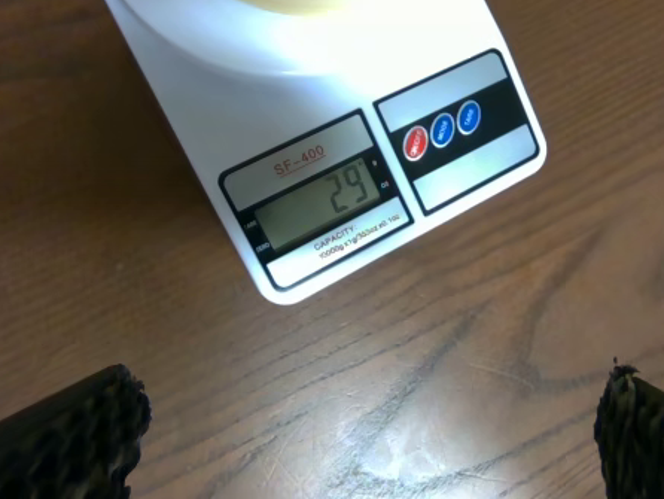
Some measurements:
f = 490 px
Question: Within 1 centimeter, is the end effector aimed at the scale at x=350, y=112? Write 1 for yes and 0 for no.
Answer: 0

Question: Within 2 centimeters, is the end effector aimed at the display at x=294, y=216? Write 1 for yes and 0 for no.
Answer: 0

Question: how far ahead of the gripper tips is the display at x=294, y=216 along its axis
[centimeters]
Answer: 11.4

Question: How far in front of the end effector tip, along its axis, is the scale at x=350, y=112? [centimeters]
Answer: 13.8

